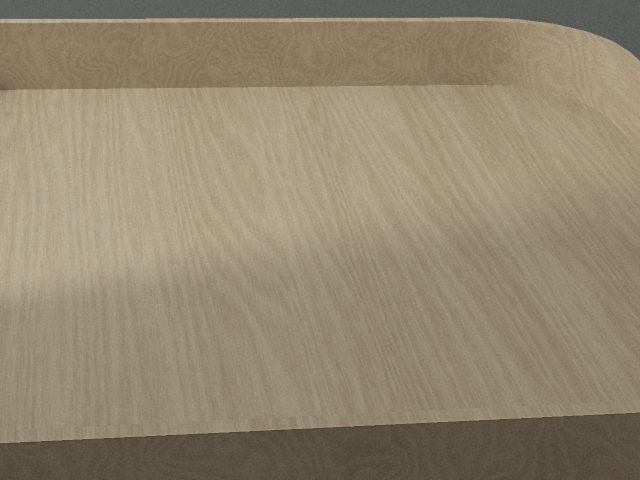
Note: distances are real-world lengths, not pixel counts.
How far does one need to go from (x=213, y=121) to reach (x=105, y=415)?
204 millimetres

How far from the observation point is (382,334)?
0.399 metres

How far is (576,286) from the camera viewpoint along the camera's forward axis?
1.412ft

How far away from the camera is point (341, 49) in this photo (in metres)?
0.577

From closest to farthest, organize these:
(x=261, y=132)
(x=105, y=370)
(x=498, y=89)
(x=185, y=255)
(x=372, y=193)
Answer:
1. (x=105, y=370)
2. (x=185, y=255)
3. (x=372, y=193)
4. (x=261, y=132)
5. (x=498, y=89)

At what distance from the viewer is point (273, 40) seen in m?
0.571

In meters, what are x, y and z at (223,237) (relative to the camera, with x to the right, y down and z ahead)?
(-0.029, -0.001, 0.451)

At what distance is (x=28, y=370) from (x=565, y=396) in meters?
0.135

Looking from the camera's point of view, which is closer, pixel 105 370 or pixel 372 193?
pixel 105 370

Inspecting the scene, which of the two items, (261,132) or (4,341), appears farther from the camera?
(261,132)

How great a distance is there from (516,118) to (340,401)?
0.221m

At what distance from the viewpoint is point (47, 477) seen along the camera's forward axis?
30.1 cm

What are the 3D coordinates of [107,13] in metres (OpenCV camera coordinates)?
(-0.096, -0.102, 0.670)

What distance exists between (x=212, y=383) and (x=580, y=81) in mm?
260

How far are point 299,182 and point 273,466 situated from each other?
7.70 inches

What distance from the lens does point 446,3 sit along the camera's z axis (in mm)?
709

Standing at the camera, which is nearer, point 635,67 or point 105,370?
point 105,370

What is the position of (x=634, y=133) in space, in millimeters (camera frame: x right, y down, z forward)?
(114, -38, 537)

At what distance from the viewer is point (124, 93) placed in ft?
1.852

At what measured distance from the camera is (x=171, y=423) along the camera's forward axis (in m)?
0.305

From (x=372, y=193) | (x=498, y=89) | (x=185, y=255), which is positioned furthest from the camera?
(x=498, y=89)

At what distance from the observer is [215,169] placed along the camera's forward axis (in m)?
0.499

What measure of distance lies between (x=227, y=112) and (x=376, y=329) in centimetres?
17.3
